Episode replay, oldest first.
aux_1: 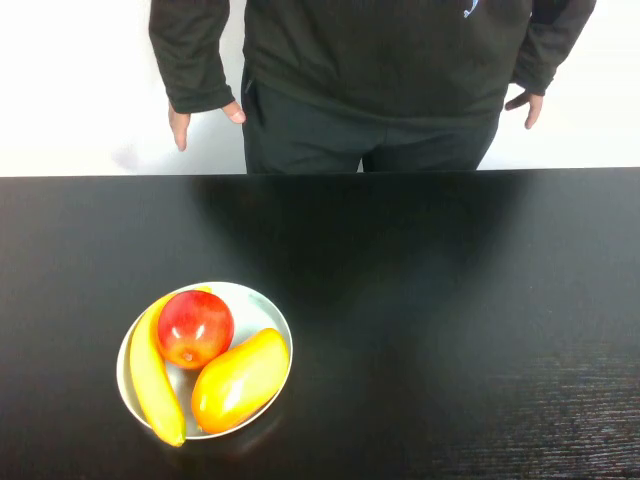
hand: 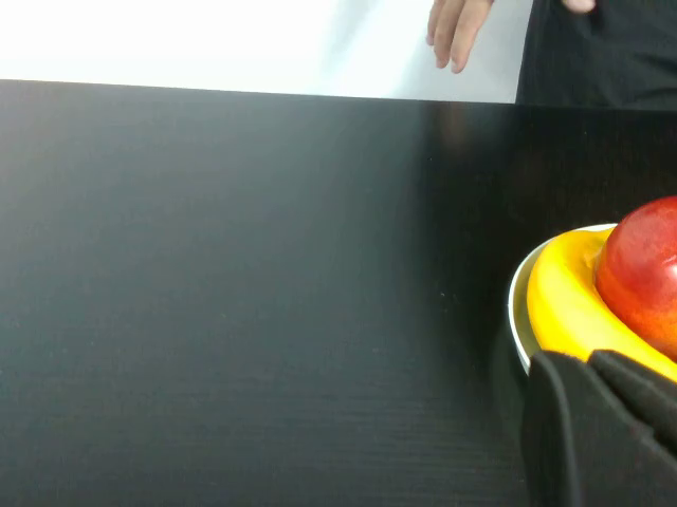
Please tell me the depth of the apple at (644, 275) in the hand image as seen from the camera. approx. 30.1 centimeters
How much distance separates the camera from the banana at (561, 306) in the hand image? approx. 31.3 centimeters
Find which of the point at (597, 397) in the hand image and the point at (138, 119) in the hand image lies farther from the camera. the point at (138, 119) in the hand image
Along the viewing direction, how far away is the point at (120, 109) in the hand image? approx. 50.5 centimeters
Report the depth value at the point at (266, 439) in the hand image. approx. 28.4 centimeters
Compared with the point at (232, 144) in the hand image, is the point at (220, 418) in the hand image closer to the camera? yes
